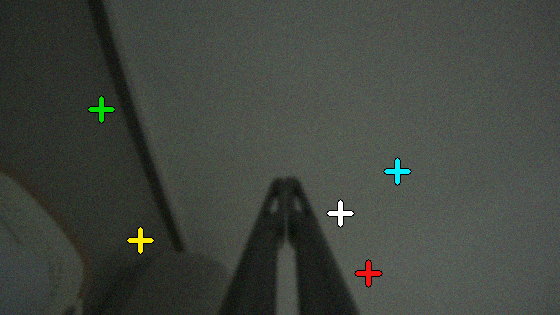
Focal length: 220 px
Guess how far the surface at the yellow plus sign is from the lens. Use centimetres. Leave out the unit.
72.2
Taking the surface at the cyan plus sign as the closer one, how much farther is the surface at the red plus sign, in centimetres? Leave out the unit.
26.1
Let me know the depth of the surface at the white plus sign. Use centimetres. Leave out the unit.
80.2
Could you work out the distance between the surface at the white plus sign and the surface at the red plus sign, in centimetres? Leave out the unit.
41.7
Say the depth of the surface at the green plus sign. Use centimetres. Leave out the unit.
57.1
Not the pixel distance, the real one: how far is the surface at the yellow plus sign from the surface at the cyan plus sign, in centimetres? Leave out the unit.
91.1
